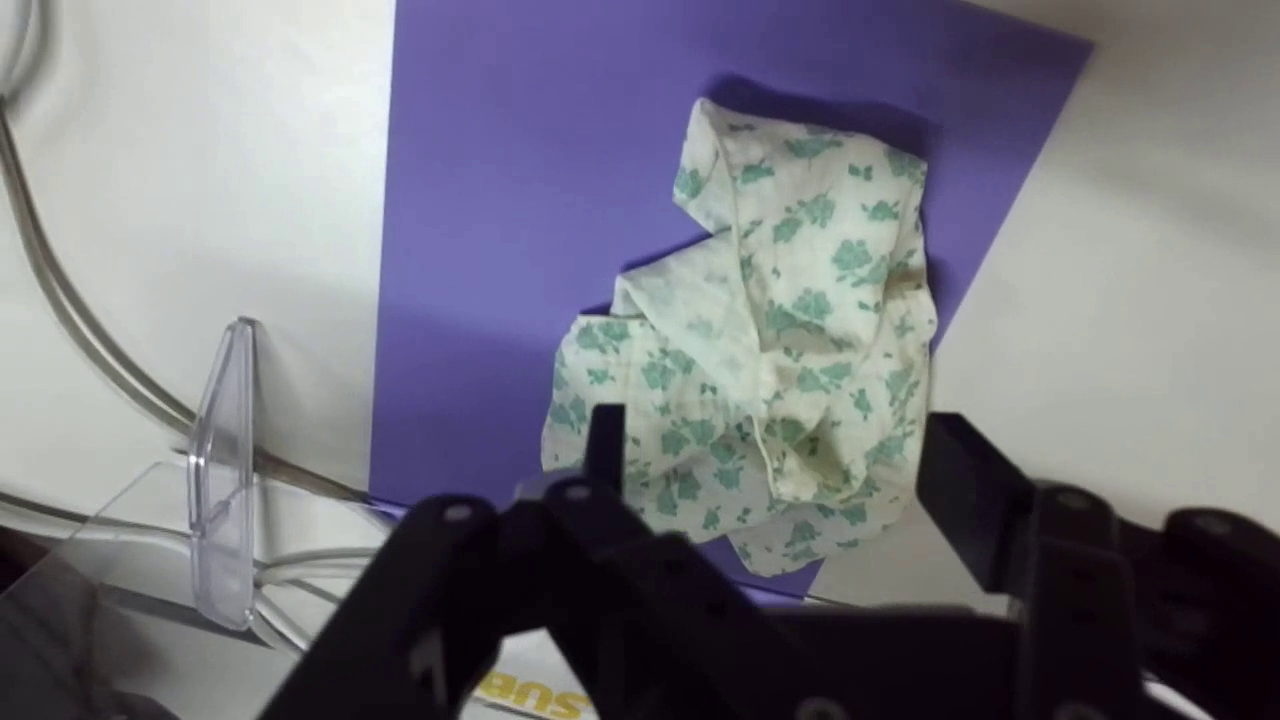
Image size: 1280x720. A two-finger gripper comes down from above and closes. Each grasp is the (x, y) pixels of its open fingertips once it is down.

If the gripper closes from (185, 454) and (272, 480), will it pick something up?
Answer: Yes

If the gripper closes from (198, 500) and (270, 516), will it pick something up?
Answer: Yes

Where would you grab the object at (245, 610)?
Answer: [[186, 520], [266, 557]]

